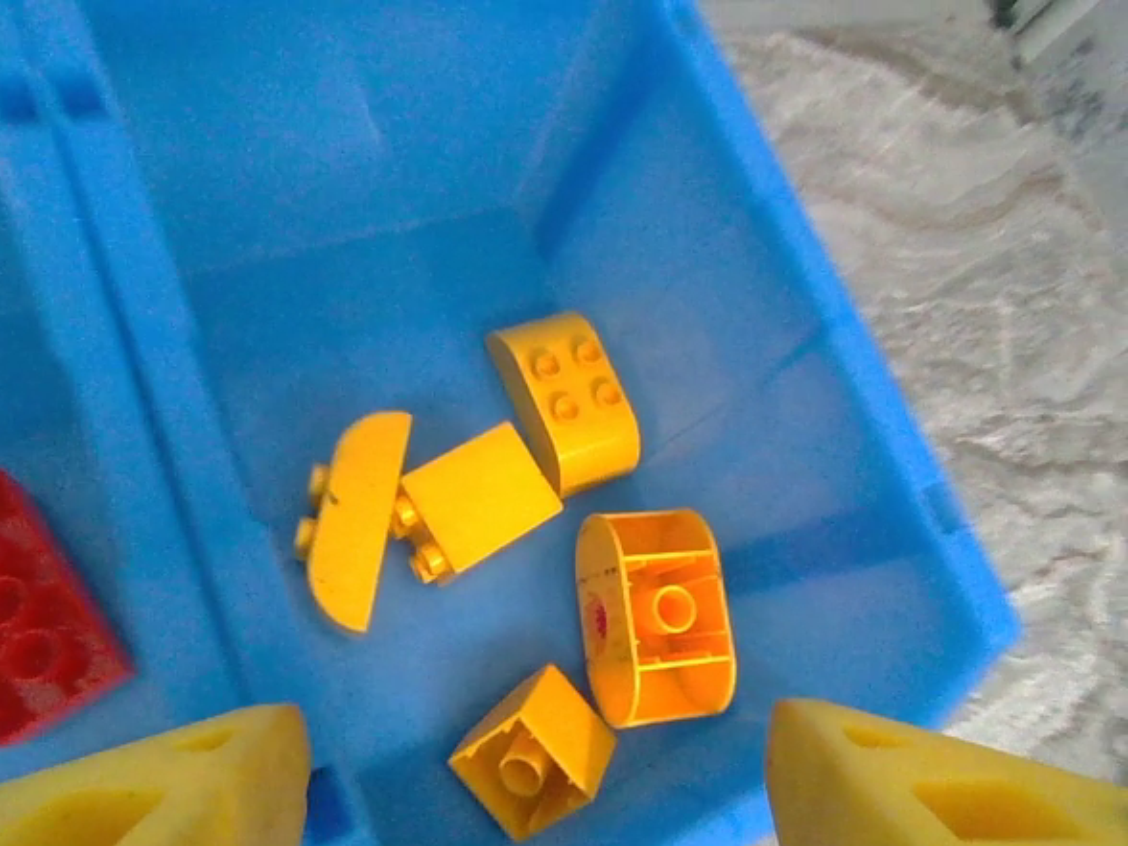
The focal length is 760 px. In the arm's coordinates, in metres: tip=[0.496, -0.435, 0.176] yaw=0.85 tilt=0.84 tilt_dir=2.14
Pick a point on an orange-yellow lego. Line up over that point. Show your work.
Orange-yellow lego: pixel (653, 599)
Spot straight below the gripper: (390, 742)
Offset right in the image: about 0.068 m
Offset up in the image: about 0.040 m
Image right, in the arm's axes = (cos(yaw), sin(yaw)) = (cos(0.85), sin(0.85)) = (0.660, 0.751)
Image up, in the arm's axes = (-sin(yaw), cos(yaw)) = (-0.751, 0.660)
Move = offset right * image right + offset up * image up = 0.068 * (0.660, 0.751) + 0.040 * (-0.751, 0.660) = (0.015, 0.077) m
Target = tip + move = (0.496, -0.435) + (0.015, 0.077) = (0.511, -0.358) m
Length of the move = sqrt(0.015^2 + 0.077^2) = 0.078 m
Lined up before the move (within 0.02 m)? 0.078 >= 0.02, so no
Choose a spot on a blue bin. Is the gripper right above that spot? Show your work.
Blue bin: pixel (332, 190)
Spot straight below the gripper: (390, 742)
Offset right in the image: about -0.033 m
Offset up in the image: about 0.162 m
Image right, in the arm's axes = (cos(yaw), sin(yaw)) = (cos(0.85), sin(0.85)) = (0.660, 0.751)
Image up, in the arm's axes = (-sin(yaw), cos(yaw)) = (-0.751, 0.660)
Move = offset right * image right + offset up * image up = -0.033 * (0.660, 0.751) + 0.162 * (-0.751, 0.660) = (-0.143, 0.082) m
Target = tip + move = (0.496, -0.435) + (-0.143, 0.082) = (0.353, -0.353) m
Length of the move = sqrt((-0.143)^2 + 0.082^2) = 0.165 m
Lined up (within 0.02 m)? 0.165 >= 0.02, so no
